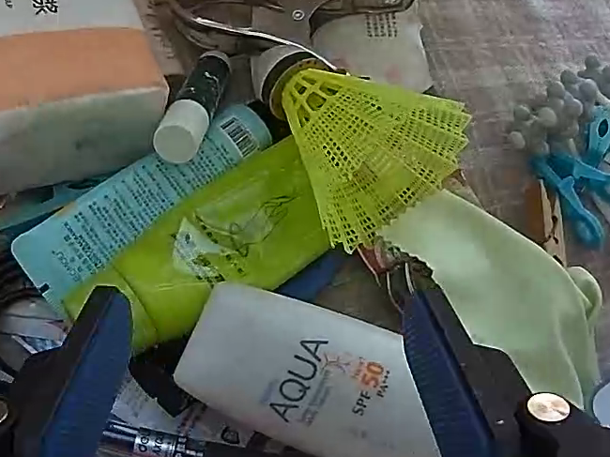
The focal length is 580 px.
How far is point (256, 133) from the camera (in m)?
0.210
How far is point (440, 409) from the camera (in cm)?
9.0
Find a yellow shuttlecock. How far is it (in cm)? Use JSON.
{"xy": [374, 145], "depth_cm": 19.5}
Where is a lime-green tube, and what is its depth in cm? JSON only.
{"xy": [250, 226], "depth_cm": 18.7}
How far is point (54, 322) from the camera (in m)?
0.189
